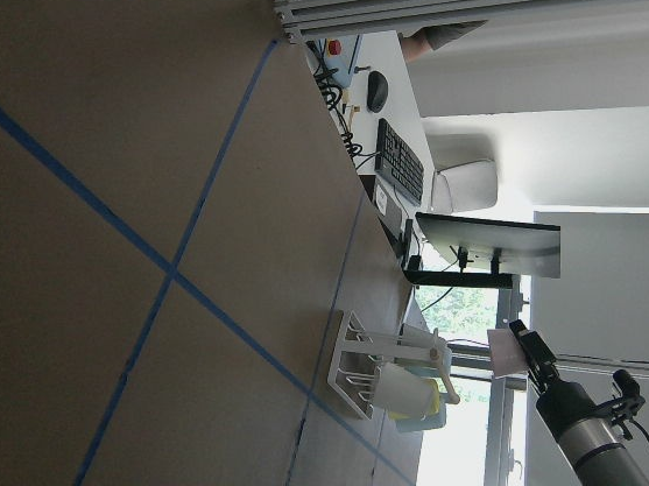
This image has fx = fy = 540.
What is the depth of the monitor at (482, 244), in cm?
127.8
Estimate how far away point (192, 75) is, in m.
0.561
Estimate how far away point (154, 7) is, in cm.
50.9
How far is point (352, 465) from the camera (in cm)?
100.5
